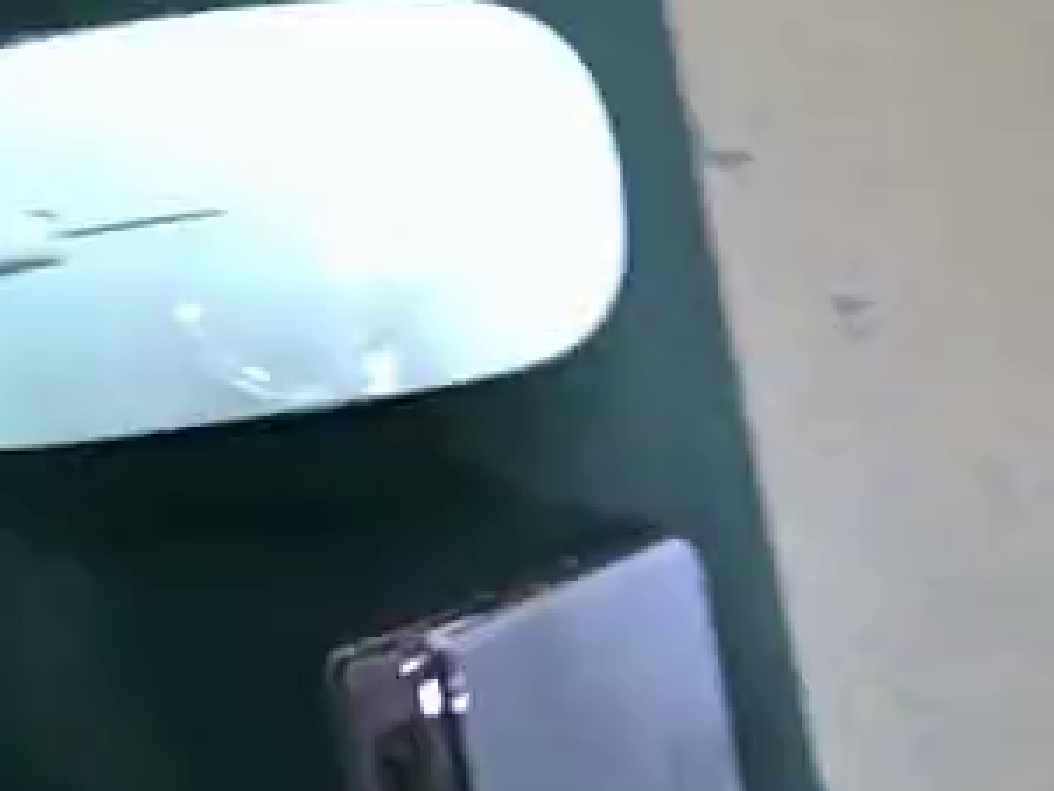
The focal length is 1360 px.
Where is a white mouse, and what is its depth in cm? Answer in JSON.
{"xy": [222, 215], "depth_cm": 18.6}
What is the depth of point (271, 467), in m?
0.213
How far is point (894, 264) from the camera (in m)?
0.230
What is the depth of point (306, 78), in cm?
18.9
